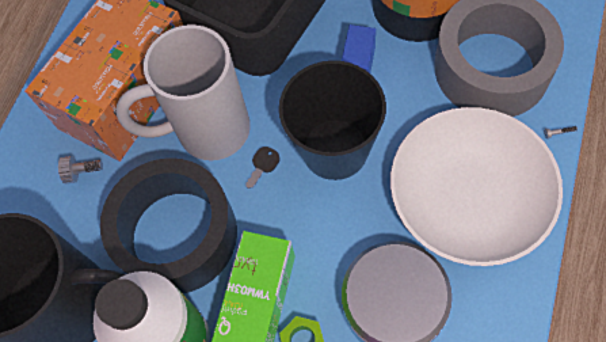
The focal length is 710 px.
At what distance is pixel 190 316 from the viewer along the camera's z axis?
1.669 feet

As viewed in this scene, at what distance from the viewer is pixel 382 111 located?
0.551m

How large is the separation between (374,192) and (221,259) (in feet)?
0.471

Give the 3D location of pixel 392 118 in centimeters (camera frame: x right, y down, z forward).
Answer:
(8.1, -4.8, 63.8)

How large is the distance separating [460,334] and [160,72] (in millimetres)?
320

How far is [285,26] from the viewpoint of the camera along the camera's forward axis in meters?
0.630

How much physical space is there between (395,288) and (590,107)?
939 mm

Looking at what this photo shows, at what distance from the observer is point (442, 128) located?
23.81 inches

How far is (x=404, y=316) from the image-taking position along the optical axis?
53.4 cm

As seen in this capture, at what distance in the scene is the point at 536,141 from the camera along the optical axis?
0.583 metres

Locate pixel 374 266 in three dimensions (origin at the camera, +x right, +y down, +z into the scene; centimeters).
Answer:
(5.6, 7.4, 55.1)

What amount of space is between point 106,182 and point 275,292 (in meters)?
0.199

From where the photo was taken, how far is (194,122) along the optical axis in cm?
56.5

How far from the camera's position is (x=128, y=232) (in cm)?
59.5
